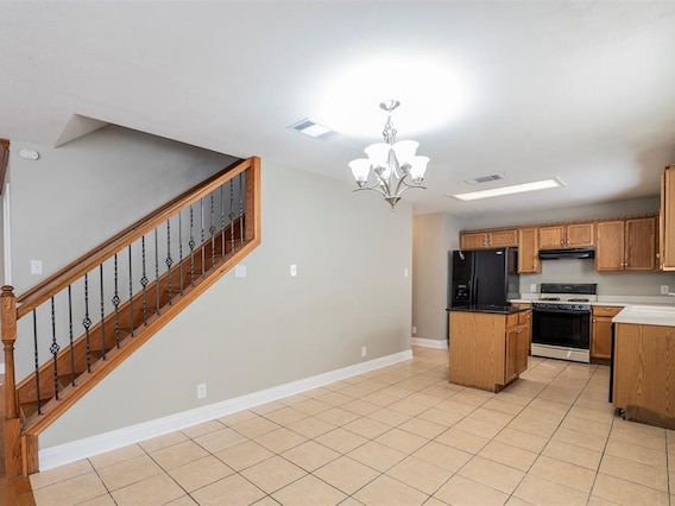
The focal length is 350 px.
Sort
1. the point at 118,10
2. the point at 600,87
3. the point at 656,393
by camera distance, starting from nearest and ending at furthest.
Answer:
the point at 118,10, the point at 600,87, the point at 656,393

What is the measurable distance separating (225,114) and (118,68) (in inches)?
29.9

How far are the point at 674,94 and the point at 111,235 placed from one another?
473 centimetres

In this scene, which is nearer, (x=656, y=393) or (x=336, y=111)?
(x=336, y=111)

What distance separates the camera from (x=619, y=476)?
235cm

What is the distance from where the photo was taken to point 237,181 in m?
4.63

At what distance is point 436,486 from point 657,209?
552 cm

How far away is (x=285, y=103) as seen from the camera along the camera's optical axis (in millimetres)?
2448

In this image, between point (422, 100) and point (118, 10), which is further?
point (422, 100)

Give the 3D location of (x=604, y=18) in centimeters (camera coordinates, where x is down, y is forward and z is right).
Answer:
(-106, 166, 120)

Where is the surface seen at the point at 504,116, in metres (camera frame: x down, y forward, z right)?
(-1.02, 2.70, 1.24)

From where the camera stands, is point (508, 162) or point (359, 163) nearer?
point (359, 163)

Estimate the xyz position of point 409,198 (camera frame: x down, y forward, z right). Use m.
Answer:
(-0.83, 5.51, 1.09)

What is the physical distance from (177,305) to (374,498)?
207cm

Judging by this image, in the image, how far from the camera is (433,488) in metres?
2.18

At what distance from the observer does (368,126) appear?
282 cm

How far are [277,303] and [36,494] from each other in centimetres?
225

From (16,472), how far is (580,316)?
21.4 ft

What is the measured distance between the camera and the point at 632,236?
5375 millimetres

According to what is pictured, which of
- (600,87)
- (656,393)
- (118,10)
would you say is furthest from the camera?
(656,393)

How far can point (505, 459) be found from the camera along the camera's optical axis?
8.34 ft

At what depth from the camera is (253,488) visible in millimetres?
2144

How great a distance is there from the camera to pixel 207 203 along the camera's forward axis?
4534 mm
